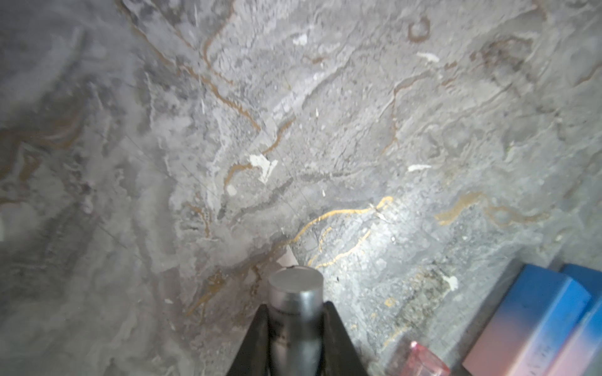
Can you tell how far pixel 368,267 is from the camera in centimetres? 11.2
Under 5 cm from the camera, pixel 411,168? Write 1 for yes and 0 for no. 0
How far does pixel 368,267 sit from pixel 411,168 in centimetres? 5.4
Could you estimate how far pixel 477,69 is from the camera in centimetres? 11.4
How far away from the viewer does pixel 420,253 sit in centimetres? 11.5
